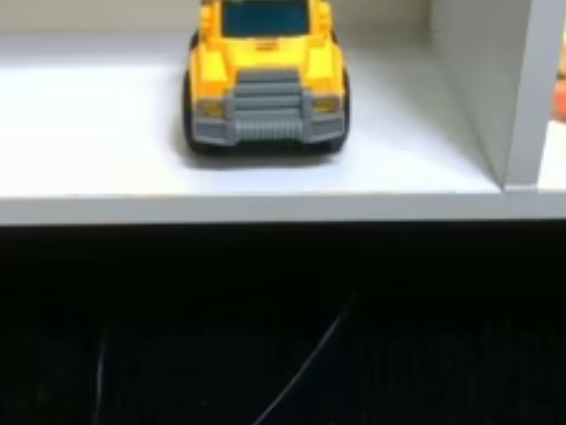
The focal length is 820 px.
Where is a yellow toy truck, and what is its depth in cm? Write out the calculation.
Location: (265, 79)
Edges: (192, 41), (335, 41)
Size in the image = 335 − 192 = 143 px
Actual size ≈ 5.2 cm
Distance from the camera = focal length × actual size / size in the image = 820 × 5.2 / 143 = 29.8 cm
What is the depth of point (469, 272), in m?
0.417
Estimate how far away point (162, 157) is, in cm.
32.0
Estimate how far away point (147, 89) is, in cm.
37.9
